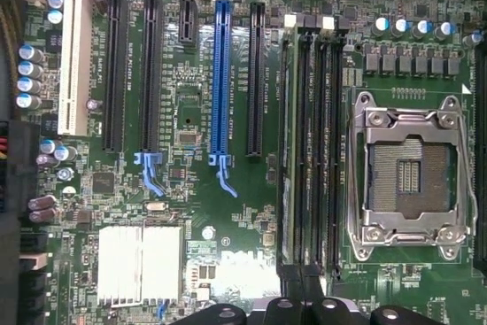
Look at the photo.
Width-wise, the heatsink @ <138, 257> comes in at 1.8 inches.
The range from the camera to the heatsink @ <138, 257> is 7.7 inches.
